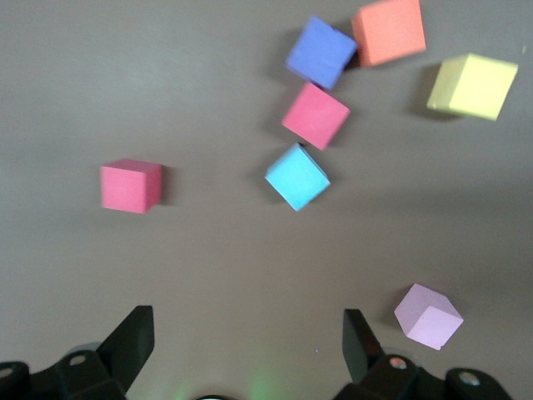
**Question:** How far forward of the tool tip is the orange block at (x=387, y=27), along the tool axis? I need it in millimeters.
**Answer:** 219 mm

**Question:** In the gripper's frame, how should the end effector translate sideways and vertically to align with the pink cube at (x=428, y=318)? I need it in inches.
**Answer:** 9.6 in right; 5.3 in down

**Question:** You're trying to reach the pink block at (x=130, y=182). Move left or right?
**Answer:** left

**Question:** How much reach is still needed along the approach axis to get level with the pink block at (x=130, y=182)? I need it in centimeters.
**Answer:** 27.5 cm

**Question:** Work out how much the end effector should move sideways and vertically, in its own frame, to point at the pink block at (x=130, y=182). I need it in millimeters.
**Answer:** 177 mm left; 66 mm up

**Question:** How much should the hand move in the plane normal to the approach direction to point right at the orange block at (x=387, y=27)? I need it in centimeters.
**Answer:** 14.3 cm right; 24.3 cm up

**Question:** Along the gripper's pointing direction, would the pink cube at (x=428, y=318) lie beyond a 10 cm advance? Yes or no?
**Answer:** yes

